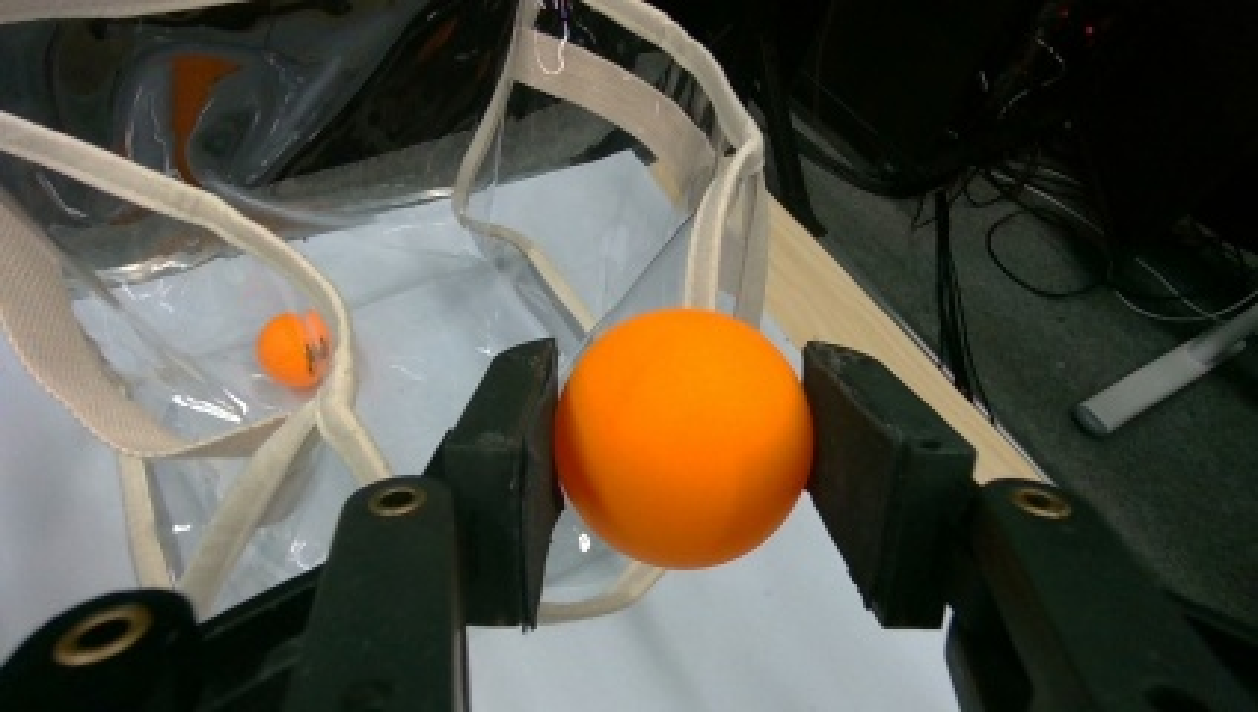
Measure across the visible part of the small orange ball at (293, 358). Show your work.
Real size ≈ 3.9 cm
Edge pixels: (293, 312), (293, 387)
Apparent size = 387 - 312 = 75 px
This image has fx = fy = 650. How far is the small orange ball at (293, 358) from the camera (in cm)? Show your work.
Depth = focal length * real size / apparent size = 650 * 3.9 / 75 = 33.8 cm
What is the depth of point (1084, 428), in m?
1.20
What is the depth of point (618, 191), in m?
0.47
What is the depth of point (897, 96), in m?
1.44
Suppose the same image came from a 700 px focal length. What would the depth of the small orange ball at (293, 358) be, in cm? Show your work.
Depth = focal length * real size / apparent size = 700 * 3.9 / 75 = 36.4 cm
